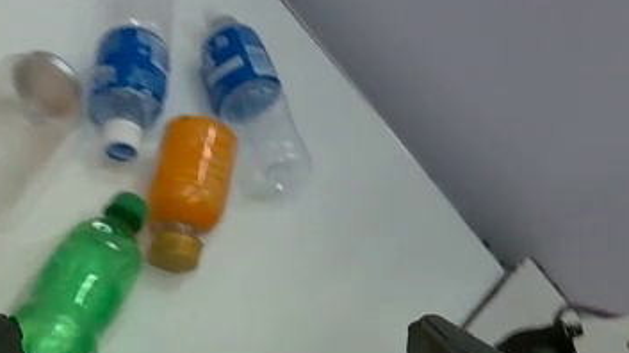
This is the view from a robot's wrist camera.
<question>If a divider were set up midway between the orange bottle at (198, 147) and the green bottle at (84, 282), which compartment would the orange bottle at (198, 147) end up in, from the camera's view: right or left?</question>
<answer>right</answer>
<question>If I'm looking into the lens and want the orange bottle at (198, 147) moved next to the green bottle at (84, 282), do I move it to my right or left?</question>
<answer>right</answer>
